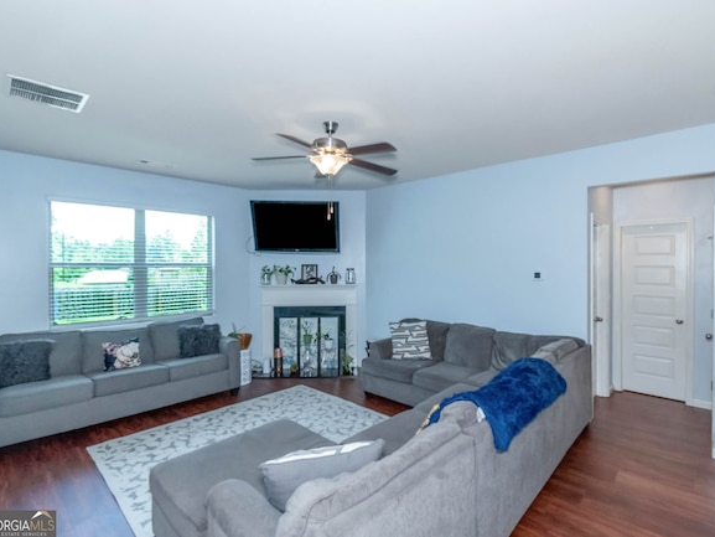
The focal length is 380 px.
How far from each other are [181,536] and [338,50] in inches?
100

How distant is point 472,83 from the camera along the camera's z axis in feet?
7.82

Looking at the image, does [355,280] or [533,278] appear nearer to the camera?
[533,278]

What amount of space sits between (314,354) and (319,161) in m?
3.72

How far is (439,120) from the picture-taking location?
10.00 ft

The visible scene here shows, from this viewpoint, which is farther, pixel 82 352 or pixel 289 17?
pixel 82 352

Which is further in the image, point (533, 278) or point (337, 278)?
point (337, 278)

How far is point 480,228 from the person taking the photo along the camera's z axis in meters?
4.62

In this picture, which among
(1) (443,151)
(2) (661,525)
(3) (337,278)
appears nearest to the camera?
(2) (661,525)

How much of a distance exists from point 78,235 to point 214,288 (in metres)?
1.69

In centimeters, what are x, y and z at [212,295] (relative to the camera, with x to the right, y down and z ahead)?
(-206, 39, 556)

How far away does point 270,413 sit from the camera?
4199 millimetres

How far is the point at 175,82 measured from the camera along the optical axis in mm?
2448

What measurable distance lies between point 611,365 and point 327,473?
458cm

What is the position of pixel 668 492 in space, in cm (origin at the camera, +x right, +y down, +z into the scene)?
(217, 156, 258)

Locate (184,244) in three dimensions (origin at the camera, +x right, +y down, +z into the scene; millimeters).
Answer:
(-2371, -322, 5350)

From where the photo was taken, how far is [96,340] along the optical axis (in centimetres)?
421

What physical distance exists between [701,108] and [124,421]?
5850 mm

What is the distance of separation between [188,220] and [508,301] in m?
4.35

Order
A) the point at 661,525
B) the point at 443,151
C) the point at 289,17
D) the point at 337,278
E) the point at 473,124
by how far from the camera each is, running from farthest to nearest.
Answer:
the point at 337,278
the point at 443,151
the point at 473,124
the point at 661,525
the point at 289,17

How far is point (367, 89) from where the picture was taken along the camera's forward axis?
250cm

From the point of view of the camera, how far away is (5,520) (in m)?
2.46

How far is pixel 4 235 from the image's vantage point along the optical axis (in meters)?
4.03
